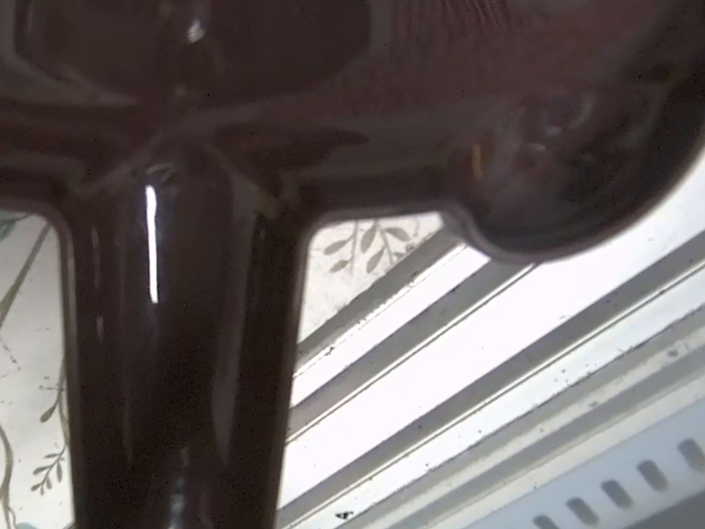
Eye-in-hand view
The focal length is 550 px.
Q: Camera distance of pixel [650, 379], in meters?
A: It's roughly 0.183 meters from the lens.
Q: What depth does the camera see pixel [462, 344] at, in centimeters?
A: It's 16.3 centimeters away.
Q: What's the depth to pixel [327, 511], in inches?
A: Pixel [327, 511] sits about 7.2 inches away.
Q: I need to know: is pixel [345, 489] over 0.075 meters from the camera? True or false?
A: true
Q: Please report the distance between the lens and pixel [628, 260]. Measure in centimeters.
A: It's about 16.3 centimeters away.
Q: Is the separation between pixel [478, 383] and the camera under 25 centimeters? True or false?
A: true
